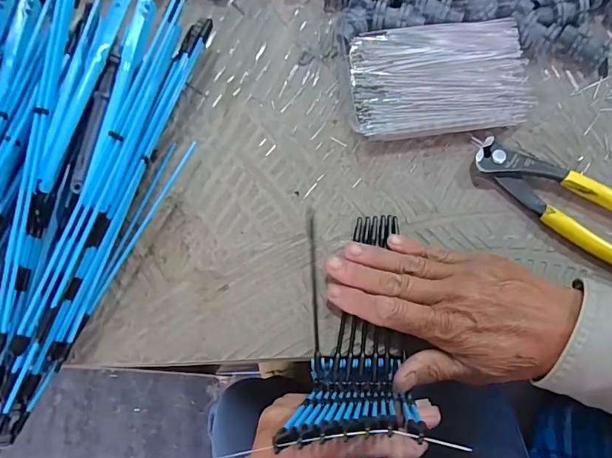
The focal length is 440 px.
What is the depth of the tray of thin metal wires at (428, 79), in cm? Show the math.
Edges: (350, 89), (525, 69)
Physical size ~ 13.2 cm
Size in pixels = sqrt((525 - 350)**2 + (89 - 69)**2) = 176 px
Depth = focal length * physical size / size in pixels = 440 * 13.2 / 176 = 33.0 cm
